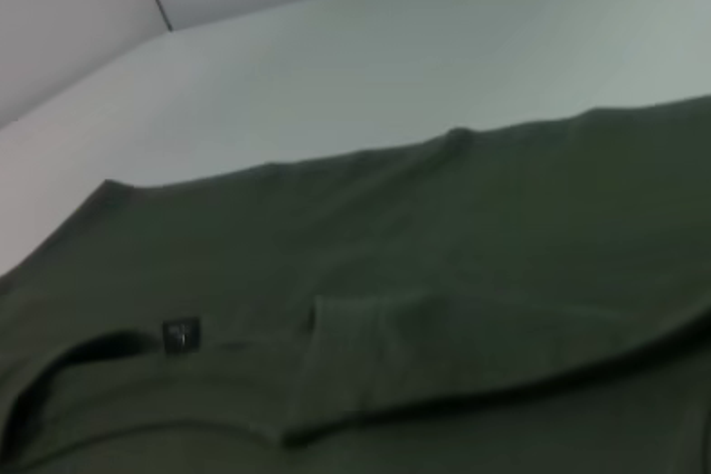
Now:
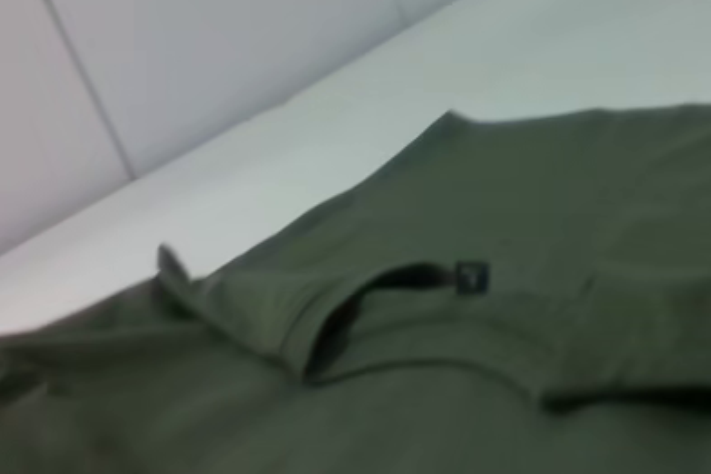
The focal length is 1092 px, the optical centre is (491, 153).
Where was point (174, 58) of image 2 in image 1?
out of view
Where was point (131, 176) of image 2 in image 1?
out of view
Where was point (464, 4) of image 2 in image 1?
out of view
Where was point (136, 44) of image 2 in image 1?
out of view
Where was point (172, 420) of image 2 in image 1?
out of view
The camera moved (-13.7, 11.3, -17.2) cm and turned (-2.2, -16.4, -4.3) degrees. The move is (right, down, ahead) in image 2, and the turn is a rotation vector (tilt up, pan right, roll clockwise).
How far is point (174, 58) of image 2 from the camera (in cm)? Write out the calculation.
Match in image 1: out of view, so can't triangulate
Estimated depth ≈ 107.5 cm
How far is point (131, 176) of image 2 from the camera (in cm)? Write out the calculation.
Match in image 1: out of view, so can't triangulate
Estimated depth ≈ 104.1 cm
